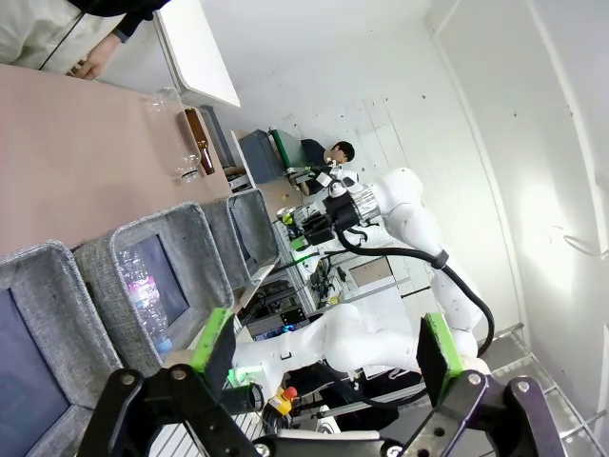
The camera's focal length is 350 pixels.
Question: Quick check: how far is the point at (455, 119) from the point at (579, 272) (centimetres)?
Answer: 192 cm

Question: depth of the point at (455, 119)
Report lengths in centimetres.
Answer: 315 cm

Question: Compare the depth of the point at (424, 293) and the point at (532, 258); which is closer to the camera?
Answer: The point at (532, 258)

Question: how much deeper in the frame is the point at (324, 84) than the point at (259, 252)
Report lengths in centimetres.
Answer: 223 cm

